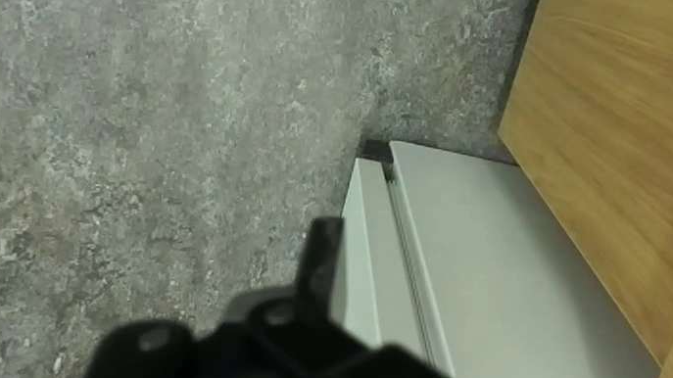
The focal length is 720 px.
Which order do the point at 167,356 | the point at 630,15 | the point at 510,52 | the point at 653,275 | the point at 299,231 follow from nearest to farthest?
the point at 167,356, the point at 653,275, the point at 630,15, the point at 510,52, the point at 299,231

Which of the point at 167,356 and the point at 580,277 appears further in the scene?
the point at 580,277

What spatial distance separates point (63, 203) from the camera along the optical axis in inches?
48.33

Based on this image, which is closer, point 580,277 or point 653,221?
point 653,221

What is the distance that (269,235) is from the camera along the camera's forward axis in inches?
49.06

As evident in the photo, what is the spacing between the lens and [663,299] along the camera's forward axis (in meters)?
0.516

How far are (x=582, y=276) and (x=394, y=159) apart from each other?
38.5cm

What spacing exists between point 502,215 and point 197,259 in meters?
0.569

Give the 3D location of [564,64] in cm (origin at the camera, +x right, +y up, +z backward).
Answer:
(26.9, 14.7, -82.0)

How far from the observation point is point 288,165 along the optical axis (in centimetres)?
119.7

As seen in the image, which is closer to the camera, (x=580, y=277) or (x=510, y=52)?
(x=580, y=277)

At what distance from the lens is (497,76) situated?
1.133 meters

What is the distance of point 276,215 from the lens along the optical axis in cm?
123.2

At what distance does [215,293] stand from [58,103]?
408mm

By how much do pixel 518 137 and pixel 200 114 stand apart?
20.14 inches

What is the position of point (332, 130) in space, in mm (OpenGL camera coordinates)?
(-5, 96, -1172)

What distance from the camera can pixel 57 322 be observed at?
1.315m

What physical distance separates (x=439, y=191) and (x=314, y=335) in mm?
880

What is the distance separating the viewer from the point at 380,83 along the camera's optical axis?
1140 mm

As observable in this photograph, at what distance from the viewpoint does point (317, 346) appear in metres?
0.110

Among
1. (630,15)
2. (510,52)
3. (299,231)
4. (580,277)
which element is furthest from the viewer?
(299,231)

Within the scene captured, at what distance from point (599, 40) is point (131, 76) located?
28.48 inches

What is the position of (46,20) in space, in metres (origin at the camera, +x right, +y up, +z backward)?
(-0.435, 0.256, -1.112)
